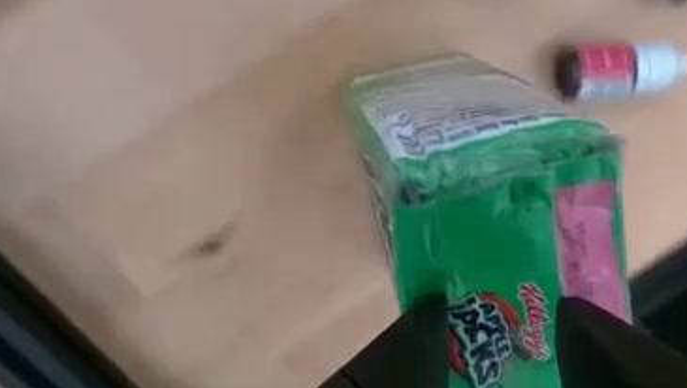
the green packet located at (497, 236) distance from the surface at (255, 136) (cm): 12.7
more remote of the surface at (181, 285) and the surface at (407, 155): surface at (181, 285)
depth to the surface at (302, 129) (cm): 21.5
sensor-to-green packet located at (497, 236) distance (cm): 10.3
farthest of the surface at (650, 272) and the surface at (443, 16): surface at (650, 272)
